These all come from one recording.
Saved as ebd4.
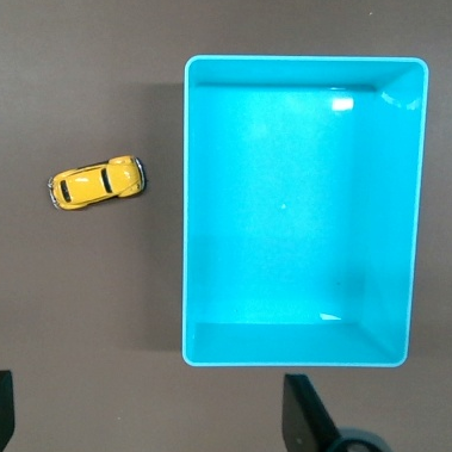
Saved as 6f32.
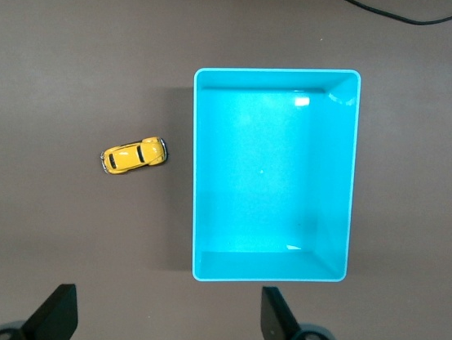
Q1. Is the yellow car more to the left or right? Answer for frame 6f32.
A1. left

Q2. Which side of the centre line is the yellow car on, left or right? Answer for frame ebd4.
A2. left

